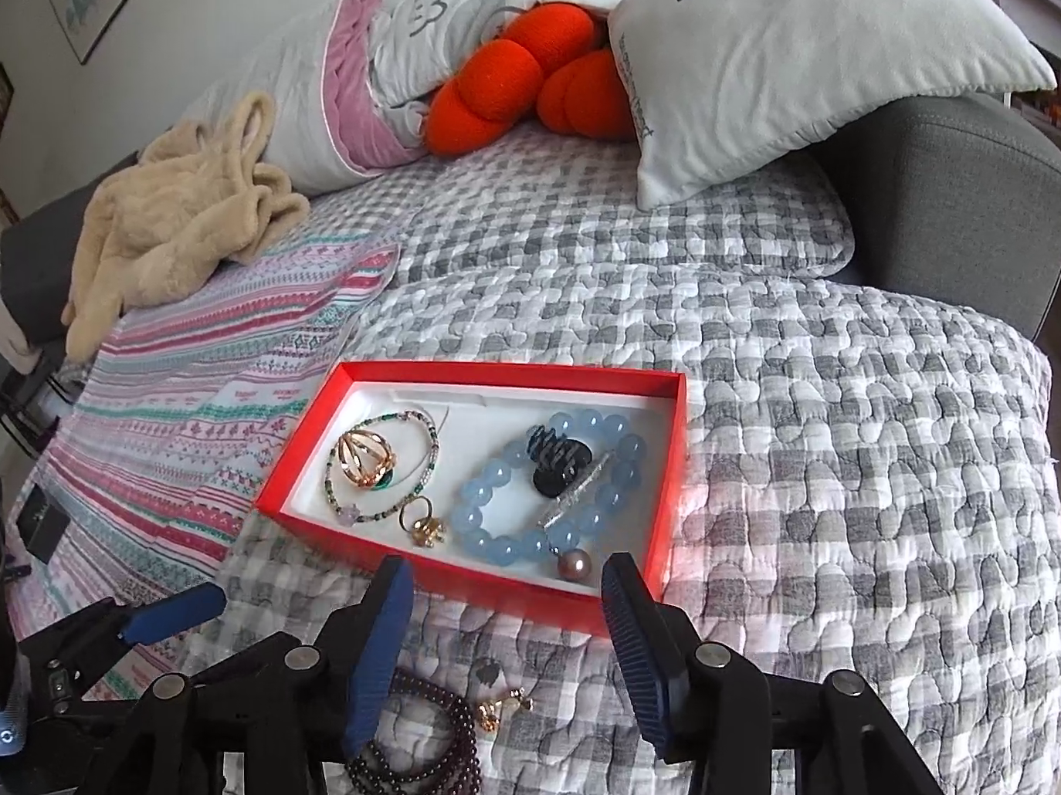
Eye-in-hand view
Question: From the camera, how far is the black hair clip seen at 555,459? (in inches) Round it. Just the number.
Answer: 7

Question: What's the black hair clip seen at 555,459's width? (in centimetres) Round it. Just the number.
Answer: 2

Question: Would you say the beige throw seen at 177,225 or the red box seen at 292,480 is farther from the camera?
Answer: beige throw

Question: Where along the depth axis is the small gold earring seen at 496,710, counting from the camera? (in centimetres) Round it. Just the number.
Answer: 17

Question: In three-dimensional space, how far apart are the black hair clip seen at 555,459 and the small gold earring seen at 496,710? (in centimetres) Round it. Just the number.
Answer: 11

